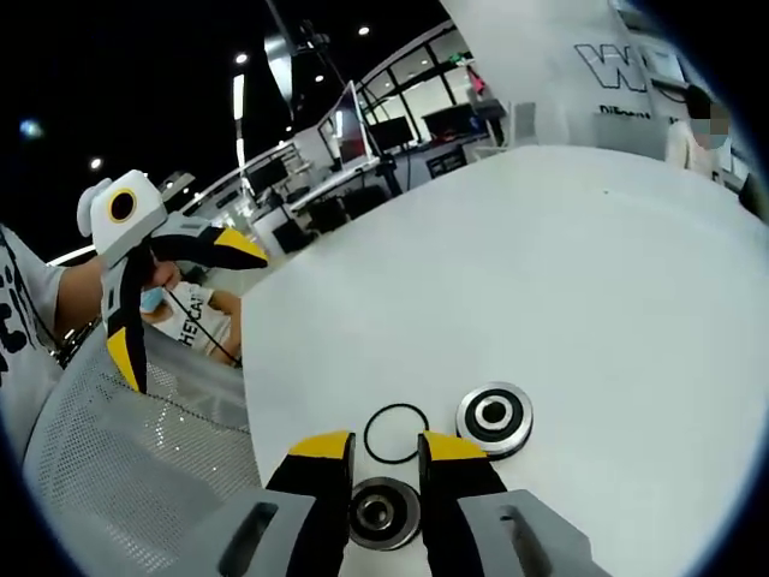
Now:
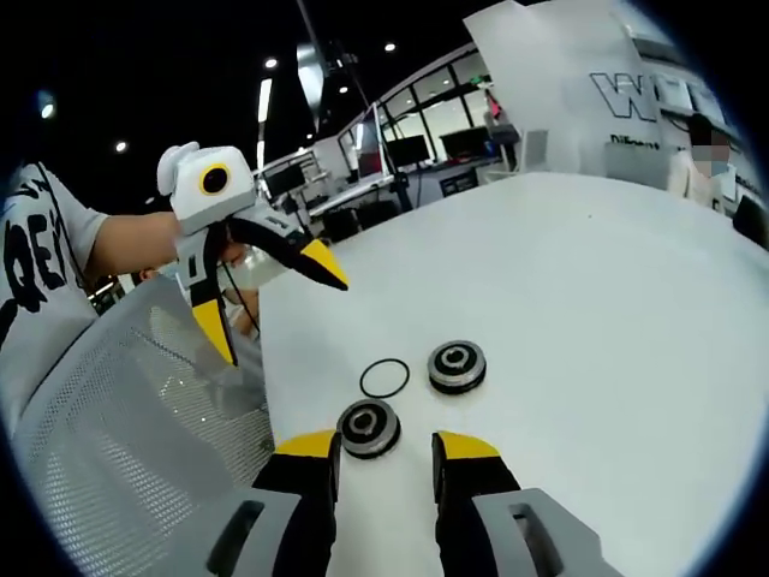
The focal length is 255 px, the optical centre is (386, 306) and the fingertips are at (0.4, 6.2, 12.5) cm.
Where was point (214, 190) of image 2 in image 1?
[124, 216]
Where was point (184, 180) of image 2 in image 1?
[96, 215]
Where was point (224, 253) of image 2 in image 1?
[154, 277]
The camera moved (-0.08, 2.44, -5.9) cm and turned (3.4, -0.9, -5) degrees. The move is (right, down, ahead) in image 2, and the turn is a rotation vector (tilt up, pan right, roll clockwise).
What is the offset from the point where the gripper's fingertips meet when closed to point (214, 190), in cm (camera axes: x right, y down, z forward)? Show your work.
Same point in image 1: (124, 216)
Lens distortion: too large to triangulate
Depth by eye ≈ 15.8 cm
Right of the camera ≈ -14.2 cm
Down from the camera ≈ -9.6 cm
From the fingertips = (right, down, depth) − fingertips = (-14.2, -9.6, 15.8) − (0.4, 6.2, 12.5) = (-14.6, -15.8, 3.3) cm
Would closing now pinch that exact spot? no
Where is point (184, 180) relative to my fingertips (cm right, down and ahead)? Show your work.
Same point in image 1: (96, 215)
Lens distortion: too large to triangulate
Depth by eye ≈ 13.2 cm
Right of the camera ≈ -15.7 cm
Down from the camera ≈ -9.8 cm
From the fingertips = (right, down, depth) − fingertips = (-15.7, -9.8, 13.2) − (0.4, 6.2, 12.5) = (-16.1, -16.0, 0.7) cm
Would closing now pinch that exact spot? no
